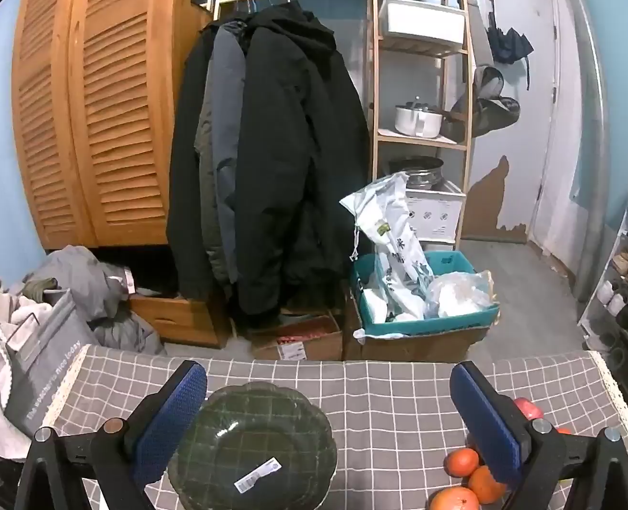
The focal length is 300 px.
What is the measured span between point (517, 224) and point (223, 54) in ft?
6.45

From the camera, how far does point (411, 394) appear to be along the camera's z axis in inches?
16.92

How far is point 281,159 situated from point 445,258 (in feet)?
1.88

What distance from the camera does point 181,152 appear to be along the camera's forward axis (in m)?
0.60

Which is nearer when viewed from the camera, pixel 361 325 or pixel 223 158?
pixel 223 158

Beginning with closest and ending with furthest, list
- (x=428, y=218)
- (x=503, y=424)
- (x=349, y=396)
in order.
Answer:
1. (x=503, y=424)
2. (x=349, y=396)
3. (x=428, y=218)

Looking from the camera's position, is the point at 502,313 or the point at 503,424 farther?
the point at 502,313

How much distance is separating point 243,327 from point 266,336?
12.8cm

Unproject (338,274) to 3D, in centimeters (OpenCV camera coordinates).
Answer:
(6.2, 4.9, 74.5)

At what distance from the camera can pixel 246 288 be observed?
668 millimetres

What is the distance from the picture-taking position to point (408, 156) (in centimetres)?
99.8

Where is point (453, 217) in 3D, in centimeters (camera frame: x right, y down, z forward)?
(42.2, -12.0, 82.3)

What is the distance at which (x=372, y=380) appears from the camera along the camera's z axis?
44.9 centimetres

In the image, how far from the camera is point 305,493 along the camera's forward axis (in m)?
0.30

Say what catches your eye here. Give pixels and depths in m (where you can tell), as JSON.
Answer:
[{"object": "wooden shelf", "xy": [419, 97], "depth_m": 0.945}, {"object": "grey checked tablecloth", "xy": [386, 414], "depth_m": 0.395}, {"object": "dark green scalloped glass plate", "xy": [252, 462]}, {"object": "red apple", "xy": [527, 407]}]

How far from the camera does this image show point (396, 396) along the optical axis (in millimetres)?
426

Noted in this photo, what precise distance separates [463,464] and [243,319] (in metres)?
0.82

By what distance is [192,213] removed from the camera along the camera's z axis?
2.119 ft
